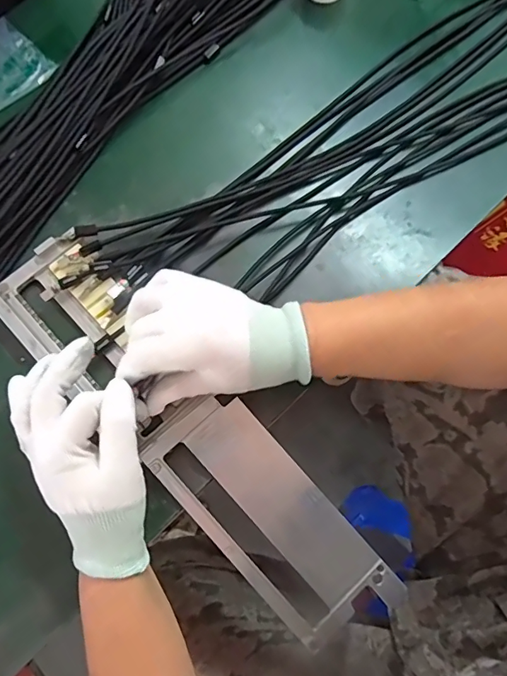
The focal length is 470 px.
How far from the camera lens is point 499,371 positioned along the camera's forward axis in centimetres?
35.2

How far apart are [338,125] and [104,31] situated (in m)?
0.24

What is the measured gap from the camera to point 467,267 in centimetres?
82.6

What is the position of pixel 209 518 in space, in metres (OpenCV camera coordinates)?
(-0.035, 0.139, 0.347)

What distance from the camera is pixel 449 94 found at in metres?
0.51

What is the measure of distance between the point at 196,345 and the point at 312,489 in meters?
0.16

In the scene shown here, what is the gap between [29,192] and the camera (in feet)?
1.39

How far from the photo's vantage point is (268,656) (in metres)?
0.46

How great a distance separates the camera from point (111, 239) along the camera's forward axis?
41.8cm

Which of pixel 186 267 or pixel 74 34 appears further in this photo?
pixel 74 34

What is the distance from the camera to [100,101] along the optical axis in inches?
17.72

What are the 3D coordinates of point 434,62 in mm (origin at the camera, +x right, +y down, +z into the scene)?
(176, -269, 502)

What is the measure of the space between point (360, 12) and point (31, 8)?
1.150 feet

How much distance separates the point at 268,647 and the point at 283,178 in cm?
46.8

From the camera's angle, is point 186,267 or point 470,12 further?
point 470,12

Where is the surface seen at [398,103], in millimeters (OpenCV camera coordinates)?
(141, -229, 498)

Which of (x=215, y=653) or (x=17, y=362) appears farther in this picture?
(x=215, y=653)

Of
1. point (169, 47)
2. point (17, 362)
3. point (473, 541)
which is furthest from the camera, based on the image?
point (169, 47)

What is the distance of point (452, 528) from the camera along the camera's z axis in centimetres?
44.1

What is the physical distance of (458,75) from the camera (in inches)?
20.19

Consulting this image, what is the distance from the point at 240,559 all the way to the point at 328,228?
0.29 m

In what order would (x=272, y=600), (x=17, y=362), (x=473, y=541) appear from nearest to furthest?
(x=272, y=600) < (x=17, y=362) < (x=473, y=541)
